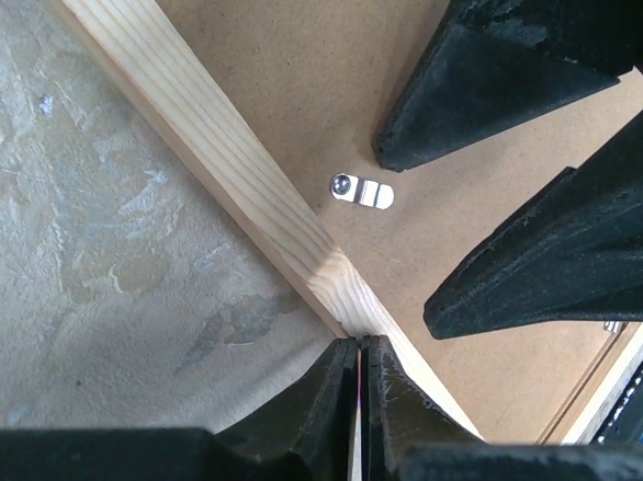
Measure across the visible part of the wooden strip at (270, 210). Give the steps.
True size ≈ 1.7 cm
Edge pixels: (245, 232), (296, 189)
Size in pixels = √((296 - 245)² + (232 - 189)²) = 67 px
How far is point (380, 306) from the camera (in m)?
0.147
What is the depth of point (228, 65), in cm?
11.4
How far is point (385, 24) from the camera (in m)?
0.135
